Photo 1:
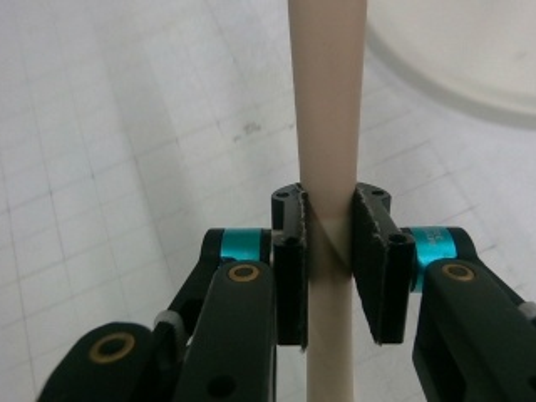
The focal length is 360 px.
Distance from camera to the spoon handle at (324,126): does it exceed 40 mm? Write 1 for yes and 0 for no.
1

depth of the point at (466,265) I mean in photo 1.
69 mm.

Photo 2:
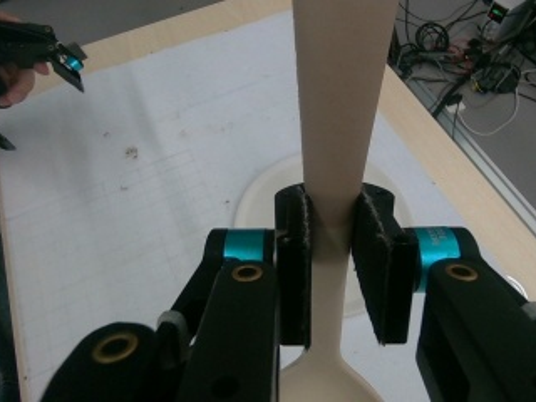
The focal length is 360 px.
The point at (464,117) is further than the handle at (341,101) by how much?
1184 mm.

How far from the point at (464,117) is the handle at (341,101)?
1400 mm.

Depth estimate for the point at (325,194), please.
95 mm.

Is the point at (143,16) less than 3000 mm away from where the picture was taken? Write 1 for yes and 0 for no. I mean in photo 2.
1

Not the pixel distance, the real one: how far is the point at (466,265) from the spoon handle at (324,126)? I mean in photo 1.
41 mm.

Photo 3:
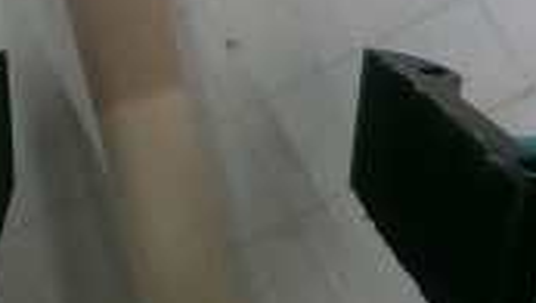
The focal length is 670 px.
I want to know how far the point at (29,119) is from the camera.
107 mm.

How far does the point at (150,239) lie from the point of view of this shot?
109 mm.

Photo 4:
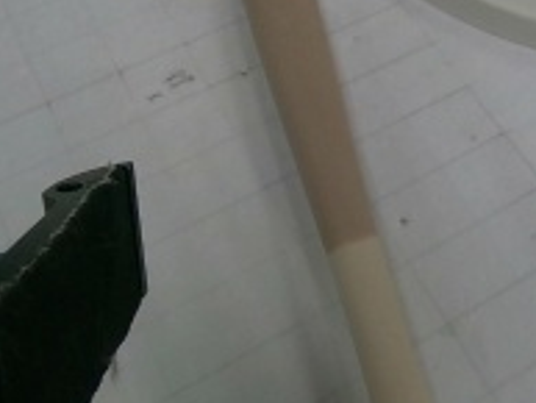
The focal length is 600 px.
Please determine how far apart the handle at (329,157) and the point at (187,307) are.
55 mm.

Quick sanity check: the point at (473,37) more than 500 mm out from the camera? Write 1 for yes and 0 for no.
0

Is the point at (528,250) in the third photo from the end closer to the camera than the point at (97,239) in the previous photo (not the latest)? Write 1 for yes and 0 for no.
0

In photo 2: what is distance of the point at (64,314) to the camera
407 mm.

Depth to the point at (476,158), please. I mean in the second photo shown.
1182 mm.

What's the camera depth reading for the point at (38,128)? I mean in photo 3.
107 mm.

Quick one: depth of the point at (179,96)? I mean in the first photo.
206 mm.

